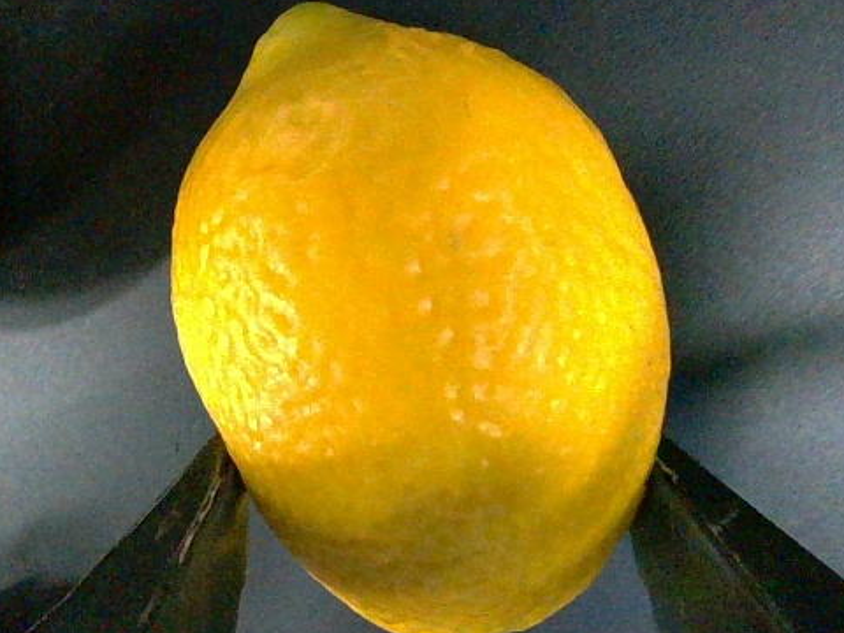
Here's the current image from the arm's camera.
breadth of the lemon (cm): 6.0
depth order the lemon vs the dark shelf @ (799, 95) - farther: dark shelf
